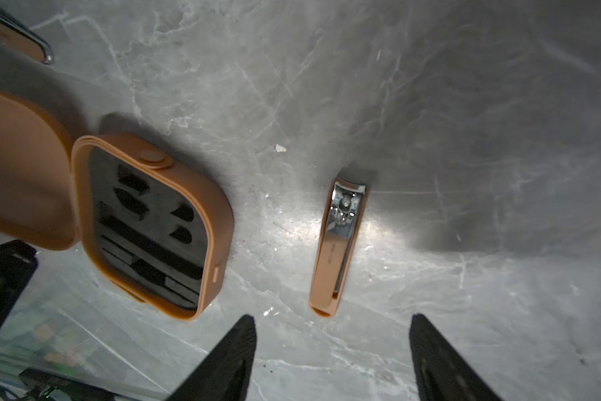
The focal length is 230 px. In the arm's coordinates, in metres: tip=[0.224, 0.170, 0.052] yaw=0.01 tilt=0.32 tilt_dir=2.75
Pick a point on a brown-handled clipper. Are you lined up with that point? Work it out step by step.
Brown-handled clipper: at (342, 218)
Where the gripper would land: (344, 266)
Error right in the image ≈ -0.003 m
Error up in the image ≈ 0.026 m
Image right, in the arm's axes = (cos(yaw), sin(yaw)) = (cos(0.01), sin(0.01)) = (1.000, 0.010)
Image up, in the arm's axes = (-sin(yaw), cos(yaw)) = (-0.010, 1.000)
Move = error right × image right + error up × image up = -0.003 × (1.000, 0.010) + 0.026 × (-0.010, 1.000) = (-0.003, 0.026) m
Goal = tip + move = (0.224, 0.170) + (-0.003, 0.026) = (0.221, 0.196) m
Distance to move = √((-0.003)² + 0.026²) = 0.026 m
Lined up (within 0.02 m)? 0.026 ≥ 0.02, so no
